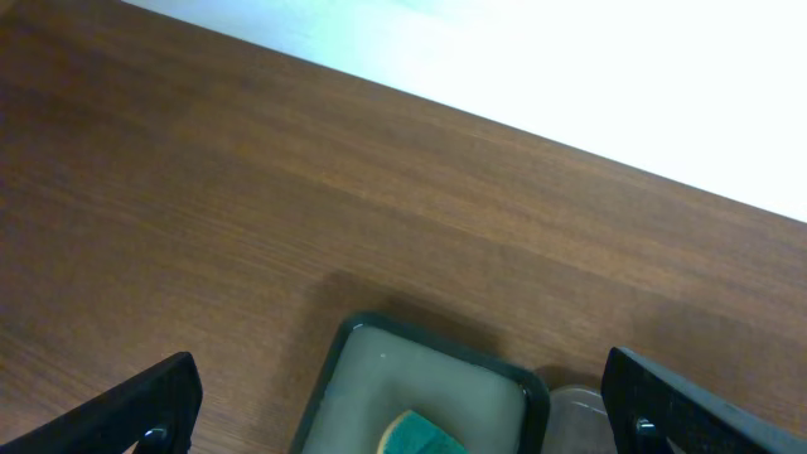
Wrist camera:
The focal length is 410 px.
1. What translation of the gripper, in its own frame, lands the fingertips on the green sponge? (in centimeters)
right 0.7 centimetres; down 22.3 centimetres; forward 15.1 centimetres
